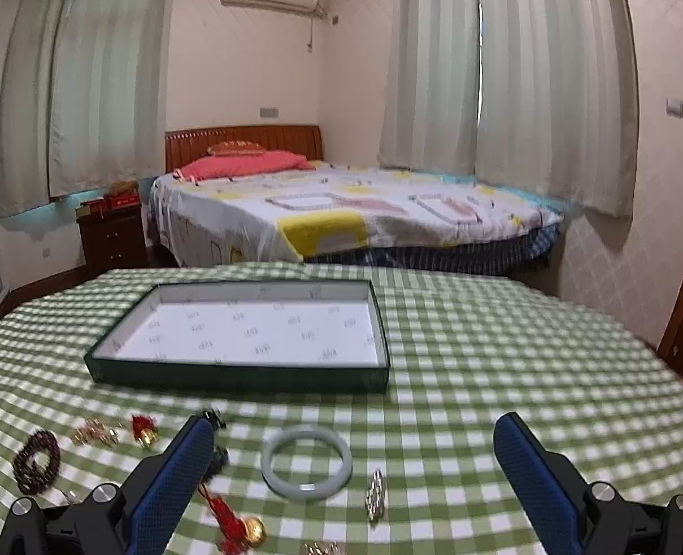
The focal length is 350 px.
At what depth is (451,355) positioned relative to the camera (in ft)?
1.228

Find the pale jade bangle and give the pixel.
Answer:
(307, 462)

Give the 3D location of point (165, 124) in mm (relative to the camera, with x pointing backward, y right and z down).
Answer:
(-2148, -1289, -1173)

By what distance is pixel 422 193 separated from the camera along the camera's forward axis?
1311 millimetres

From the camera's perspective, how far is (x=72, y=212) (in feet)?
6.309

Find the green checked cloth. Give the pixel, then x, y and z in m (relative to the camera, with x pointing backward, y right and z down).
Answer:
(503, 389), at (-0.314, 0.167, 0.111)

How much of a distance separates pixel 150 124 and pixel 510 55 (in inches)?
91.13

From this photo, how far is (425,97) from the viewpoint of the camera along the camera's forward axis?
1881 mm

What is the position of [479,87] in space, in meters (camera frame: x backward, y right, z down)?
(-1.655, 0.763, -1.113)

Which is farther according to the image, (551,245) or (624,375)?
(551,245)

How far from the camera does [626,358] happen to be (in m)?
0.359

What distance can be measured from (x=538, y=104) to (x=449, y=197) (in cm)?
77.4

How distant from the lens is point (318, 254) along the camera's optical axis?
0.755 metres

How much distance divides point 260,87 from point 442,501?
3.068 m

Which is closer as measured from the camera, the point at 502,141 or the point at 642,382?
the point at 642,382

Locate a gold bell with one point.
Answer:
(238, 524)

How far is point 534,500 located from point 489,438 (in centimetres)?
21.1

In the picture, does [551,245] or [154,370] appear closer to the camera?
[154,370]

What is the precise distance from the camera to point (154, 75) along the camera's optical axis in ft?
6.258

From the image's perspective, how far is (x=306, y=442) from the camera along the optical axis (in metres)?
0.255

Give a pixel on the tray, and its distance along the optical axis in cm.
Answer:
[243,375], 29.9 cm
